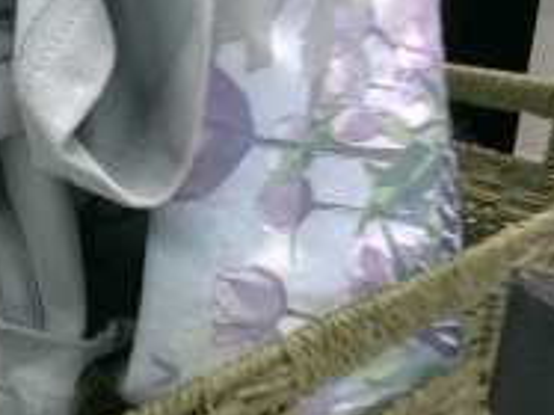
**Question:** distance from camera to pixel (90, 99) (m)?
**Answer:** The depth is 0.140 m.

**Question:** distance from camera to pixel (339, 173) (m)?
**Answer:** The depth is 0.190 m.

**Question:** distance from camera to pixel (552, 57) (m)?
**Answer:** The depth is 1.565 m.

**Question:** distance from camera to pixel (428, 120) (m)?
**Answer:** The depth is 0.202 m.

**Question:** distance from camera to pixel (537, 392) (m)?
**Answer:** The depth is 0.089 m.

